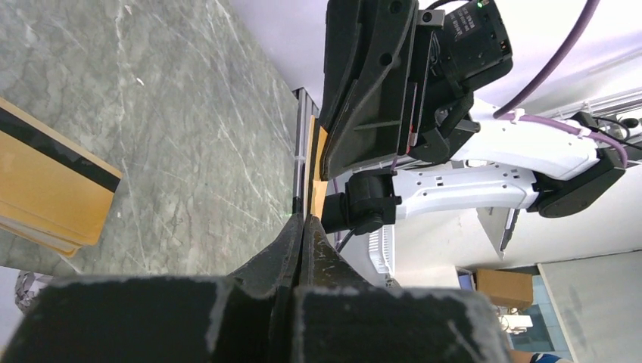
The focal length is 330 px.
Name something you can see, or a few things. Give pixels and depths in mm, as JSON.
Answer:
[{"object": "thin orange card", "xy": [316, 182], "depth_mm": 171}]

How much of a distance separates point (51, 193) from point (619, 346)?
2.93 metres

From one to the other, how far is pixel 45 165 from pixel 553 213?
1.833 feet

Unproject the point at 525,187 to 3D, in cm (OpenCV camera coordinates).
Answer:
(28.0, 0.5, 44.1)

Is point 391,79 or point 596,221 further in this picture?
point 596,221

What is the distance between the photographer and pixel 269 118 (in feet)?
1.71

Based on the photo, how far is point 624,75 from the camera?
0.75 metres

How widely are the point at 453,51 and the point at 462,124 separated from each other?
0.09 m

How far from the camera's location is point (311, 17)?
555mm

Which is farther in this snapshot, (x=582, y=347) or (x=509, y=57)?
(x=582, y=347)

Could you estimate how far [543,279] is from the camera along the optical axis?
232.7 centimetres

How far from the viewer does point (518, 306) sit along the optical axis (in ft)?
7.06

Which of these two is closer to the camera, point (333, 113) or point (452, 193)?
point (333, 113)

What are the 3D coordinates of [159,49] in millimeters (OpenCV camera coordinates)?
(-165, -138, 333)

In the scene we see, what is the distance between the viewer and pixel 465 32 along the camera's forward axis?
0.838ft

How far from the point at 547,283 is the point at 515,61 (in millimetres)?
2287

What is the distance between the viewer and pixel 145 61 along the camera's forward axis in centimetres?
31.2

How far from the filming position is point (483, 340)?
30mm
